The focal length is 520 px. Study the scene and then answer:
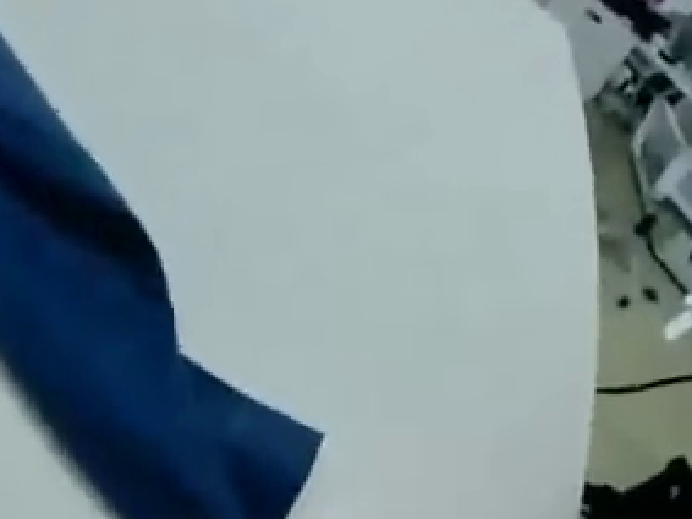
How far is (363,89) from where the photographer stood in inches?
11.64

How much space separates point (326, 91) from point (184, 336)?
0.569ft

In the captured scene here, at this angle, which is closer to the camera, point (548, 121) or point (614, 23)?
point (548, 121)

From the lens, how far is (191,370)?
14.4 centimetres

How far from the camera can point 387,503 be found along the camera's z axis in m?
0.152

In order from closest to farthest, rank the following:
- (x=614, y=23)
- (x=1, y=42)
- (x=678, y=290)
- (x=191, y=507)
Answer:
(x=191, y=507) → (x=1, y=42) → (x=614, y=23) → (x=678, y=290)

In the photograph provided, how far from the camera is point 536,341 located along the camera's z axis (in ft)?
0.770

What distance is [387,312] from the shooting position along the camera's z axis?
19.9 cm

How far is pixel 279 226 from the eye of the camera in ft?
0.656

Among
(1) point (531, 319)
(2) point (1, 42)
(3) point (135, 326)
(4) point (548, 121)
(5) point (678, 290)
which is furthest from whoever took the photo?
(5) point (678, 290)

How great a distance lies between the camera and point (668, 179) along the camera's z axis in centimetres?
151.7

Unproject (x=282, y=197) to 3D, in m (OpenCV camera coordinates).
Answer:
(-0.025, -0.026, 0.210)

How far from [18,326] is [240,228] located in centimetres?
8.9

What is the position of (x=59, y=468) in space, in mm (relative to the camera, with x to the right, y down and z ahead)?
(-75, 54, 113)

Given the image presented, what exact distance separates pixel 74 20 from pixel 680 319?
101.50 inches

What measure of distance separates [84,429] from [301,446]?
0.062 metres

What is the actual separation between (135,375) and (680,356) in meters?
2.391

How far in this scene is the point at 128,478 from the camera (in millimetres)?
117

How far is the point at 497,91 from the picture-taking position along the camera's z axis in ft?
1.310

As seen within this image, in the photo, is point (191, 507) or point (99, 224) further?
point (99, 224)

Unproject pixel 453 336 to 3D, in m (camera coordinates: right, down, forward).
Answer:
(0.045, 0.030, 0.209)

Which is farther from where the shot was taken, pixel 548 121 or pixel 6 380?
pixel 548 121

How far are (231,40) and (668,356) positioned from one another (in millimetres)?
2172
